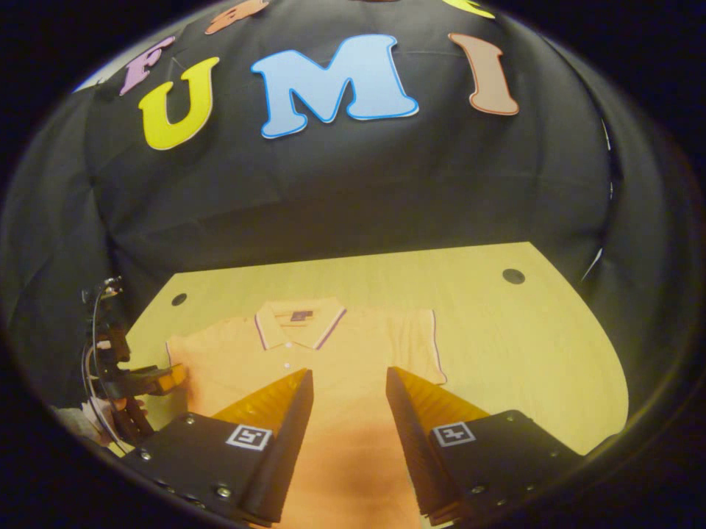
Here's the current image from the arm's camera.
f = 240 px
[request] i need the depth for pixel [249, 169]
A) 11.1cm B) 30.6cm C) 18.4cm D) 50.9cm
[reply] D
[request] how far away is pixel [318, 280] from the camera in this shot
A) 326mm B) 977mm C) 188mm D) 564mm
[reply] D
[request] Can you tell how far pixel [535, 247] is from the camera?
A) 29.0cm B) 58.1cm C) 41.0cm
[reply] B
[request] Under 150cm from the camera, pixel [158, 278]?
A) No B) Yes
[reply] B
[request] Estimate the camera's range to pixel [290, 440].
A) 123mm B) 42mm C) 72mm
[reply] C
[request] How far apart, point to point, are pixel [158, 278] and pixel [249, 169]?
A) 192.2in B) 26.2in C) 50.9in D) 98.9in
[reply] B
